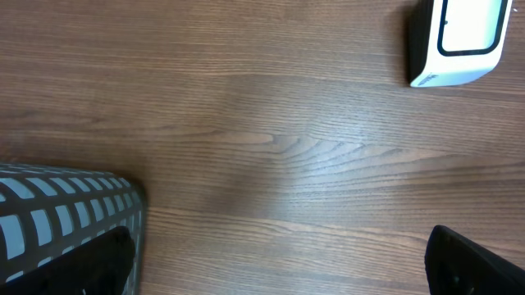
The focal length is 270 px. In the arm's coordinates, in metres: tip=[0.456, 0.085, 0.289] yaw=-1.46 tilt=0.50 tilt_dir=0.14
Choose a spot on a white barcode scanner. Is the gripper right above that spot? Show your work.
White barcode scanner: pixel (458, 27)
Where the gripper would land: (265, 180)
Error right in the picture ≈ 0.225 m
Error up in the picture ≈ 0.188 m
Picture right, in the arm's axes = (cos(yaw), sin(yaw)) = (cos(-1.46), sin(-1.46)) = (0.111, -0.994)
Picture up, in the arm's axes = (-sin(yaw), cos(yaw)) = (0.994, 0.111)
Move = error right · picture right + error up · picture up = 0.225 · (0.111, -0.994) + 0.188 · (0.994, 0.111) = (0.212, -0.203) m
Goal = tip + move = (0.456, 0.085) + (0.212, -0.203) = (0.668, -0.118) m
Distance to move = √(0.212² + (-0.203)²) = 0.294 m
Lined up (within 0.02 m)? 0.294 ≥ 0.02, so no
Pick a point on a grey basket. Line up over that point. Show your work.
Grey basket: pixel (64, 204)
Where the gripper would land: (265, 180)
Error right in the picture ≈ -0.156 m
Error up in the picture ≈ -0.007 m
Picture right, in the arm's axes = (cos(yaw), sin(yaw)) = (cos(-1.46), sin(-1.46)) = (0.111, -0.994)
Picture up, in the arm's axes = (-sin(yaw), cos(yaw)) = (0.994, 0.111)
Move = error right · picture right + error up · picture up = -0.156 · (0.111, -0.994) + (-0.007) · (0.994, 0.111) = (-0.024, 0.154) m
Goal = tip + move = (0.456, 0.085) + (-0.024, 0.154) = (0.432, 0.239) m
Distance to move = √((-0.024)² + 0.154²) = 0.156 m
Lined up already (within 0.02 m)? 0.156 ≥ 0.02, so no
